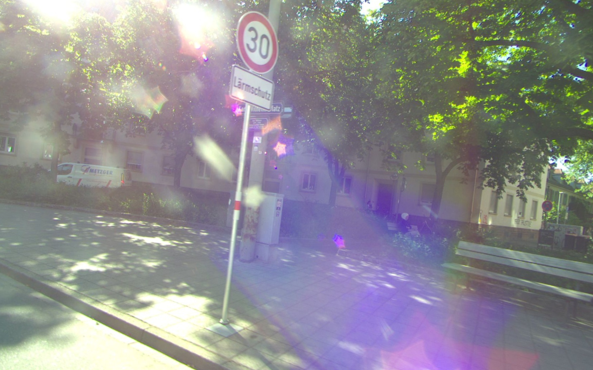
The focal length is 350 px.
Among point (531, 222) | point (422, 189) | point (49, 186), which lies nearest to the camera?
point (49, 186)

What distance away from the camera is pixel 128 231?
8.58m

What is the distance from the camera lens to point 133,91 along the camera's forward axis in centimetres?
1042

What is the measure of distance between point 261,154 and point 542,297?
536 cm

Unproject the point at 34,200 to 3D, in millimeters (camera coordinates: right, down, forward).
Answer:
(-8656, 505, 11542)

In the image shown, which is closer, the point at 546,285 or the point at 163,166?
the point at 546,285

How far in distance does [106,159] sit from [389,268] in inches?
1144

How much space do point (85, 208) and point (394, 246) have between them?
9676 millimetres

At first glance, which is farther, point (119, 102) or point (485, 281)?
point (119, 102)

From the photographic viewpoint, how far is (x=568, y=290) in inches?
228

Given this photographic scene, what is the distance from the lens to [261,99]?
12.6ft

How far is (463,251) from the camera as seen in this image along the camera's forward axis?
6308mm

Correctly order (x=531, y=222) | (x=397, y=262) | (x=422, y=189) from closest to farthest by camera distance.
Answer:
(x=397, y=262) → (x=422, y=189) → (x=531, y=222)

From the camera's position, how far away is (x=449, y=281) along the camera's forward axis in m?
6.75

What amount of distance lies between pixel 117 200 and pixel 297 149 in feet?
52.2

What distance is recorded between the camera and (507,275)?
639cm

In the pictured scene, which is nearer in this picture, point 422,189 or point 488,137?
point 488,137

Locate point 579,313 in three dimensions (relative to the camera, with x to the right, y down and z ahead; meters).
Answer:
(4.24, 1.87, 5.25)

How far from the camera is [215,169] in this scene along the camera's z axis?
3108cm

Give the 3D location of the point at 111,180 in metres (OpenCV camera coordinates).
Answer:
(-10.36, -0.21, 19.63)

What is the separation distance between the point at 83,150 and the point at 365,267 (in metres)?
29.5

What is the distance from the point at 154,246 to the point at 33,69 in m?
11.7

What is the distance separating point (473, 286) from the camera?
651cm
